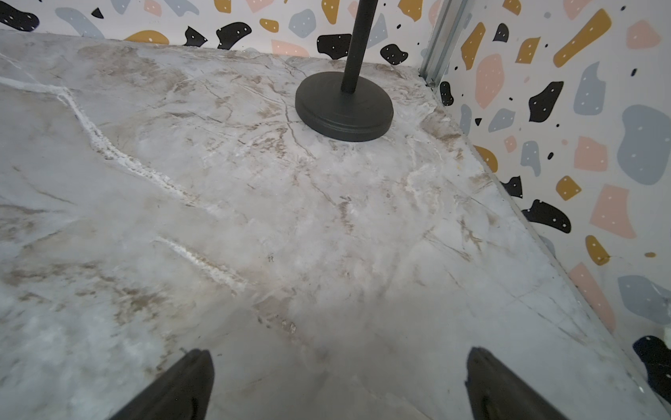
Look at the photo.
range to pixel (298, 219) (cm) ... 21
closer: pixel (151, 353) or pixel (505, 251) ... pixel (151, 353)
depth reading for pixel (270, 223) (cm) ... 20
